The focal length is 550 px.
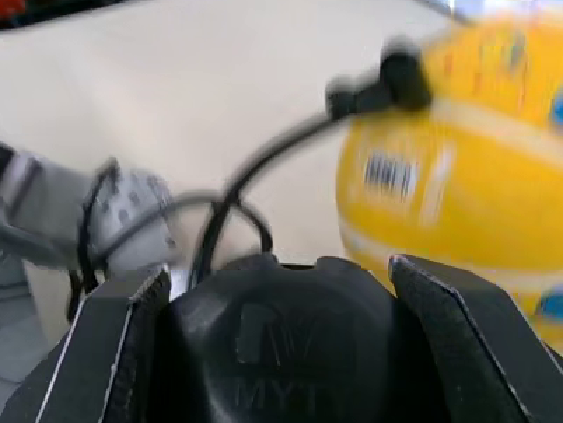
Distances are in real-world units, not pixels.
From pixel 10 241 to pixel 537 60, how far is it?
0.928 ft

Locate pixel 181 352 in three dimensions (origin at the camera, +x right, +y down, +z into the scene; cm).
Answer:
(-1.5, 2.1, 7.8)

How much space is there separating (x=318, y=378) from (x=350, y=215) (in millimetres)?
202

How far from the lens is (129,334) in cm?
7.1

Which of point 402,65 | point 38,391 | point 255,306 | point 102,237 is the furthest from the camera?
point 102,237

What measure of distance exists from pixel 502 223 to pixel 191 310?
0.587ft

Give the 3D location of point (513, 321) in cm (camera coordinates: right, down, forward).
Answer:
(2.9, 1.4, 7.1)

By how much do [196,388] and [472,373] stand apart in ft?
0.12

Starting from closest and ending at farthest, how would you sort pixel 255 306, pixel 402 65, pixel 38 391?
pixel 38 391
pixel 255 306
pixel 402 65

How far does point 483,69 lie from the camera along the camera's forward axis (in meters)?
0.24

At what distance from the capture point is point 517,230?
0.23 metres

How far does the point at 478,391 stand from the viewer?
0.07m

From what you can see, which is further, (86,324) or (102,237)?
(102,237)

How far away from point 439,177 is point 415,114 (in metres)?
0.03

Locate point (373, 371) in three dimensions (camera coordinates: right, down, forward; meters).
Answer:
(0.013, 0.022, 0.076)

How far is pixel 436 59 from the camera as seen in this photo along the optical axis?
0.843 ft

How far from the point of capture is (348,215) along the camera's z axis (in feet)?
0.90

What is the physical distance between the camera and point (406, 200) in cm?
24.7

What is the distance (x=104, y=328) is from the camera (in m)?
0.07

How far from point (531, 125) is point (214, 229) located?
13.1cm

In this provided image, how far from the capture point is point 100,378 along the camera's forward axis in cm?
6.1

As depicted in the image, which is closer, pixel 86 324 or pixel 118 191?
pixel 86 324

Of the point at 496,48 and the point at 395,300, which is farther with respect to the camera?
the point at 496,48
